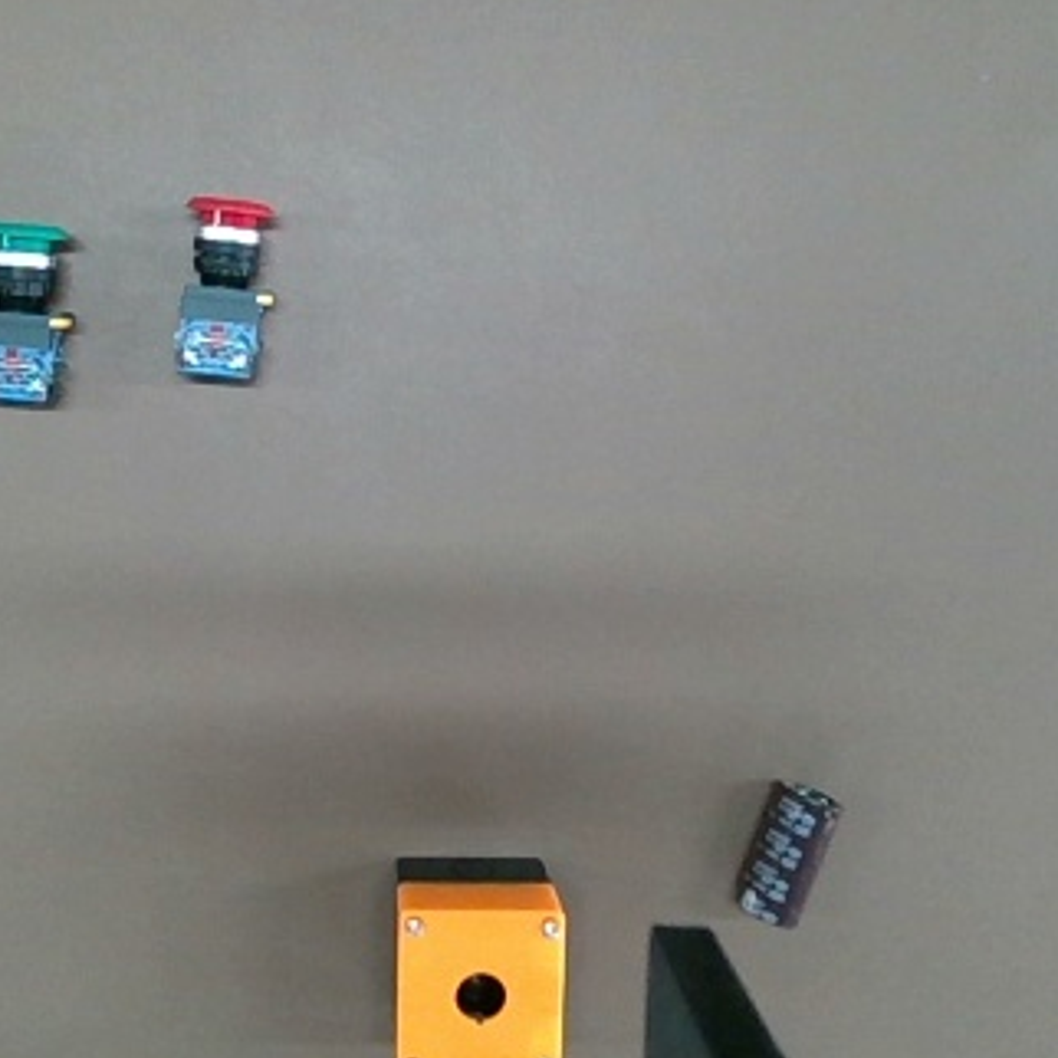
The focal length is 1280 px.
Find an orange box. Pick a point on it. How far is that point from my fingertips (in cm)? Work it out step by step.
Where the fingertips would meet: at (286, 957), depth ~ 16.4 cm
Orange box: at (481, 918), depth ~ 54.9 cm
Ahead = object depth - fingertip depth = 54.9 - 16.4 = 38.5 cm
Right of the fingertips ~ 5.9 cm
Down from the fingertips ~ 12.3 cm
Straight-line distance = sqrt(ahead**2 + right**2 + down**2) = sqrt(38.5**2 + 5.9**2 + 12.3**2) = 40.8 cm
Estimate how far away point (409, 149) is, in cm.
57.6
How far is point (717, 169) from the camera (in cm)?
57.8
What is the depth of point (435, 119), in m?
0.575
